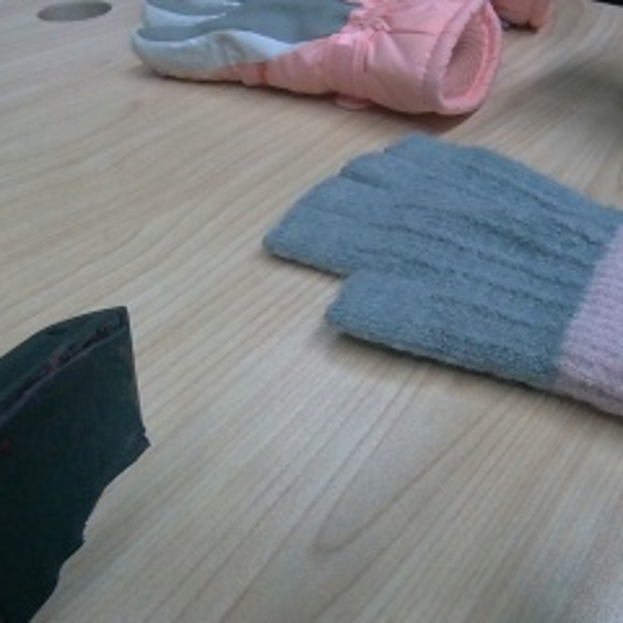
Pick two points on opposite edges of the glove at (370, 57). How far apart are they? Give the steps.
Real size ≈ 18.5 cm
Opposite edges: (141, 57), (497, 57)
Size in pixels = 497 − 141 = 356 px
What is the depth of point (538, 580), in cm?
11.8
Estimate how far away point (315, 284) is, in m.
0.186
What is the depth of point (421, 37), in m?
0.239
